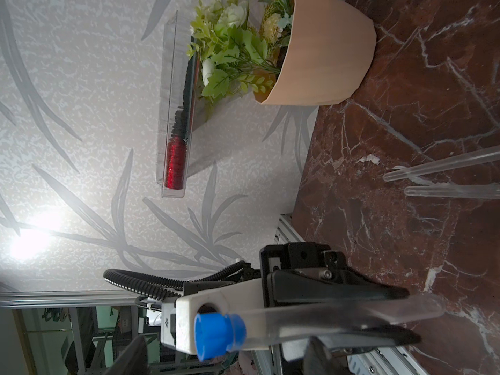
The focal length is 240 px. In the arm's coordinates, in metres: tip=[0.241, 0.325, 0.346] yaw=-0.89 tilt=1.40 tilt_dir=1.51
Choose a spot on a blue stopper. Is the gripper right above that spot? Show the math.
Blue stopper: at (218, 330)
Where the gripper would land: (225, 345)
Offset right in the image: about -0.001 m
Offset up in the image: about 0.005 m
Image right, in the arm's axes = (cos(yaw), sin(yaw)) = (cos(-0.89), sin(-0.89)) = (0.629, -0.777)
Image up, in the arm's axes = (-sin(yaw), cos(yaw)) = (0.777, 0.629)
Move = offset right * image right + offset up * image up = -0.001 * (0.629, -0.777) + 0.005 * (0.777, 0.629) = (0.003, 0.004) m
Goal = tip + move = (0.241, 0.325) + (0.003, 0.004) = (0.244, 0.329) m
Length of the move = sqrt(0.003^2 + 0.004^2) = 0.005 m
Lined up (within 0.02 m)? 0.005 < 0.02, so yes
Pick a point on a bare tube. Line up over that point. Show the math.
Bare tube: at (495, 153)
Where the gripper would land: (225, 345)
Offset right in the image: about -0.065 m (measured parallel to the ground, though from here the point appears right of the landing spot)
Offset up in the image: about 0.155 m
Image right, in the arm's axes = (cos(yaw), sin(yaw)) = (cos(-0.89), sin(-0.89)) = (0.629, -0.777)
Image up, in the arm's axes = (-sin(yaw), cos(yaw)) = (0.777, 0.629)
Move = offset right * image right + offset up * image up = -0.065 * (0.629, -0.777) + 0.155 * (0.777, 0.629) = (0.080, 0.148) m
Goal = tip + move = (0.241, 0.325) + (0.080, 0.148) = (0.321, 0.473) m
Length of the move = sqrt(0.080^2 + 0.148^2) = 0.168 m
Lined up before moving (within 0.02 m)? 0.168 >= 0.02, so no
